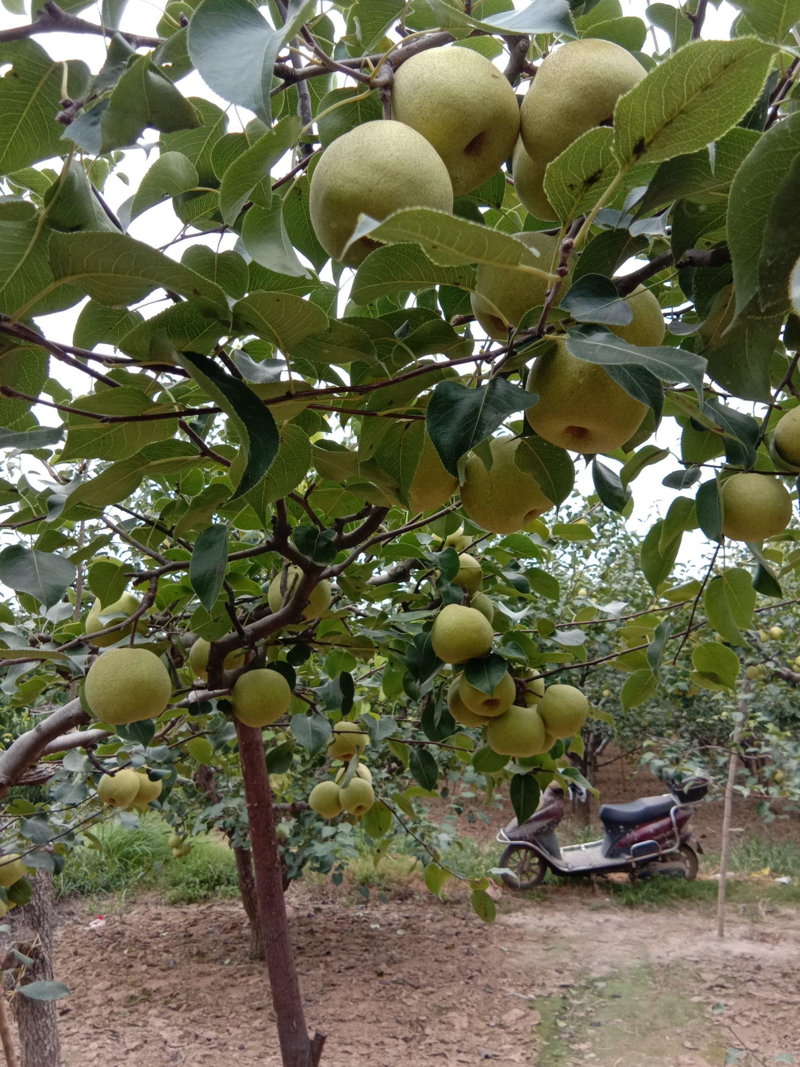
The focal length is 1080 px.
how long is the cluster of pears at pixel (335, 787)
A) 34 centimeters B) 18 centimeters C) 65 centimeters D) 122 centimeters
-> B
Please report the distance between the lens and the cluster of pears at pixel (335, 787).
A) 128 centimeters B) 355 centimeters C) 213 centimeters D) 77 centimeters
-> C
